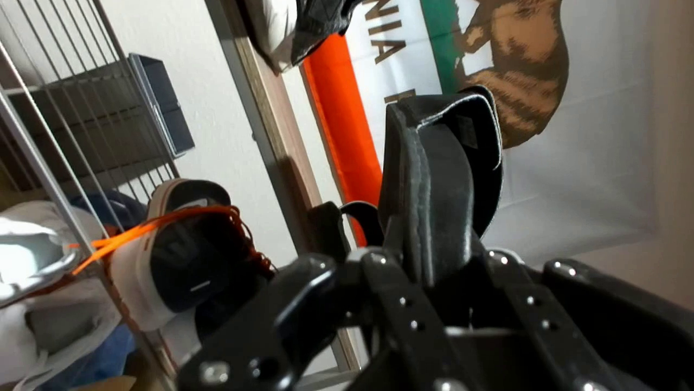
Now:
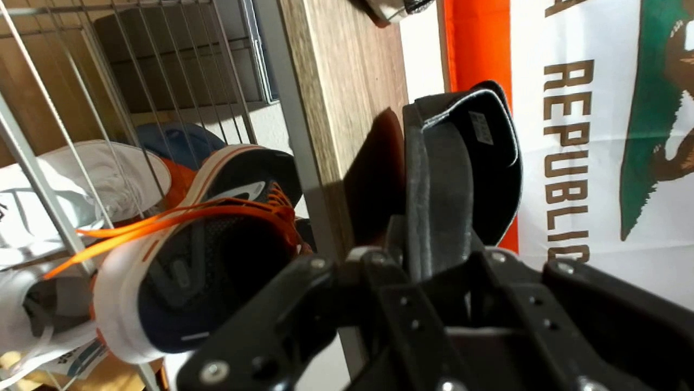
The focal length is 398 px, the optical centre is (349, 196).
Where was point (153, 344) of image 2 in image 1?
[167, 306]
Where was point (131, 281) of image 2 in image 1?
[141, 262]
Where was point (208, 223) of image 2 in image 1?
[182, 221]
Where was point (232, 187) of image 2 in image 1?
[184, 204]
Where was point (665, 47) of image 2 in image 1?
[454, 75]
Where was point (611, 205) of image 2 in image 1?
hidden
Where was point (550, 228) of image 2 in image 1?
hidden
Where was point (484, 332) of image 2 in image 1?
on the gripper
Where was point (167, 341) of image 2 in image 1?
[178, 297]
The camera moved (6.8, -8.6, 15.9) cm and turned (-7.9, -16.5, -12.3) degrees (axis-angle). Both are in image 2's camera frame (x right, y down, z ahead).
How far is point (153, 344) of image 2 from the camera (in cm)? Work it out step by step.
Match in image 1: (167, 306)
Lens distortion: small
Without the rotation = (167, 306) rotated by (7.9, 16.5, 12.3) degrees = (283, 217)
Disparity in x = 283 - 153 = 130 px
Pixels from centre = 283 - 349 = -66 px
Depth = (focal length * move right - pixels from centre * move ahead) / disparity = (398 * 6.8 - (-66) * 15.9) / 130 = (2706.4 - (-1049.4)) / 130 = 3755.8 / 130 = 28.9 cm
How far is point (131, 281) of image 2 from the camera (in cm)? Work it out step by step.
Match in image 1: (141, 262)
Lens distortion: small
Without the rotation = (141, 262) rotated by (7.9, 16.5, 12.3) degrees = (269, 173)
Disparity in x = 269 - 131 = 138 px
Pixels from centre = 269 - 349 = -80 px
Depth = (focal length * move right - pixels from centre * move ahead) / disparity = (398 * 6.8 - (-80) * 15.9) / 138 = (2706.4 - (-1272)) / 138 = 3978.4 / 138 = 28.8 cm
